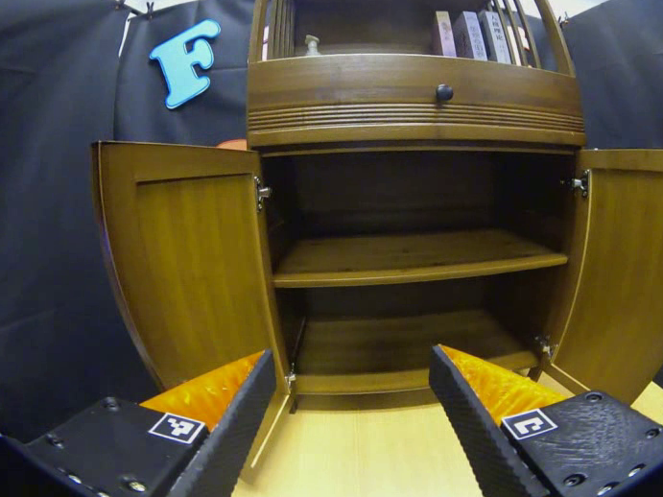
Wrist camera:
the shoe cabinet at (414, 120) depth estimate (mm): 368
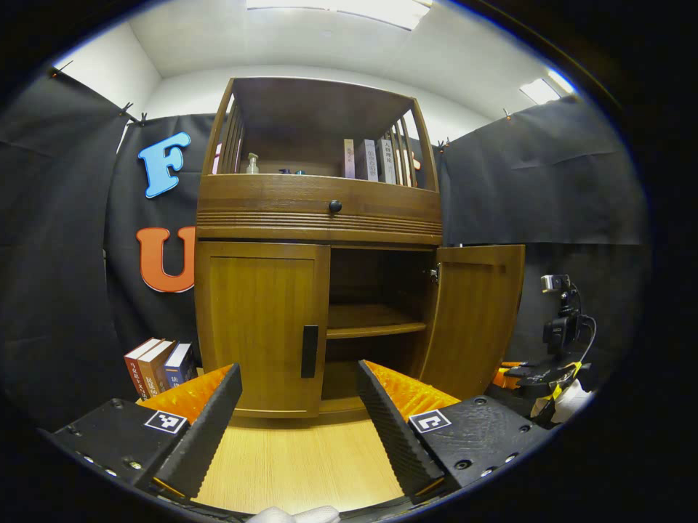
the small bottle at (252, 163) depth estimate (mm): 676
